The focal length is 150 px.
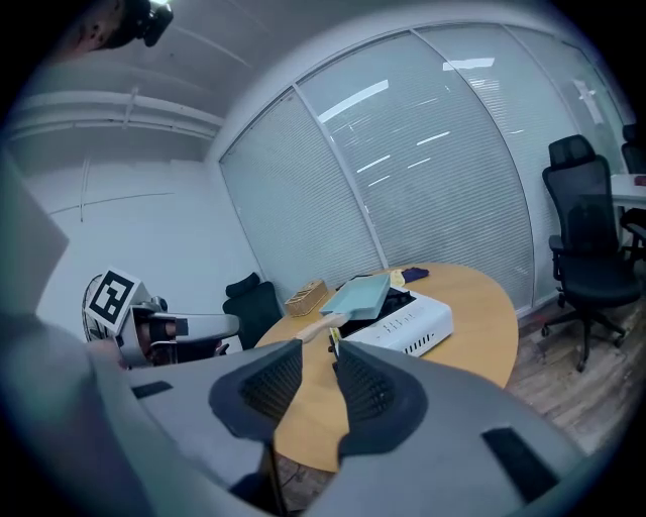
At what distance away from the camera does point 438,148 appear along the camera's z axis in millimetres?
622

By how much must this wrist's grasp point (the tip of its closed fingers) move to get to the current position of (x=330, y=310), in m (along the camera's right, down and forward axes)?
(0.025, 0.074, 0.272)

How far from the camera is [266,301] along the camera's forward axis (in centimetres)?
129.9

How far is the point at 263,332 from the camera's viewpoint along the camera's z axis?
4.043 feet

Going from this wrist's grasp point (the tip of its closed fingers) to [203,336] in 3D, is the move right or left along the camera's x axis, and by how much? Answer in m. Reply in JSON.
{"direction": "left", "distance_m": 0.110}

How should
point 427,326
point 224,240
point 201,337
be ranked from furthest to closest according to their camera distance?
point 224,240, point 427,326, point 201,337

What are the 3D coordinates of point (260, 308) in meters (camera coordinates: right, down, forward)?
(-0.556, 0.426, 1.274)

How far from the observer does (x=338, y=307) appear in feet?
1.304

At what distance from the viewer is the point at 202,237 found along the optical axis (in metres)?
1.149

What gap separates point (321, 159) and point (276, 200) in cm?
46.7

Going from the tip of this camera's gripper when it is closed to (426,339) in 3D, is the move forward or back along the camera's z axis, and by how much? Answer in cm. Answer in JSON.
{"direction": "forward", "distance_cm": 14.1}

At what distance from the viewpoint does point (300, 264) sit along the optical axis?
1193 mm

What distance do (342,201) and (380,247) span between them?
1.238 feet

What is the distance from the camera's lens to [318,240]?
107.7 cm

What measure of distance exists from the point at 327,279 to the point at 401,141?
1024 millimetres

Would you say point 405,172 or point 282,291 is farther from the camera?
point 282,291

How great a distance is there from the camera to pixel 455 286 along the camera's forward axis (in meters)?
0.409

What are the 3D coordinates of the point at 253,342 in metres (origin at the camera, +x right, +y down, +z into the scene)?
(-0.624, 0.739, 1.211)

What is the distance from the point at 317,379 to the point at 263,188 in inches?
51.05

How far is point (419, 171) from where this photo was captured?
0.706m

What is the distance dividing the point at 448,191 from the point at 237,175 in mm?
1657

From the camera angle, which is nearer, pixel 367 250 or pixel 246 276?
pixel 367 250

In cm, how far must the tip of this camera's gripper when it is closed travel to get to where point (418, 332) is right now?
24.5

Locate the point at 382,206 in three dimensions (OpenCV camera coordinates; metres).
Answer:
(0.350, -0.324, 0.849)

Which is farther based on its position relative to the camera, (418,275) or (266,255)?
(266,255)

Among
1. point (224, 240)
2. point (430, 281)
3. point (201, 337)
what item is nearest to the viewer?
point (201, 337)

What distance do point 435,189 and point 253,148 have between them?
140.7cm
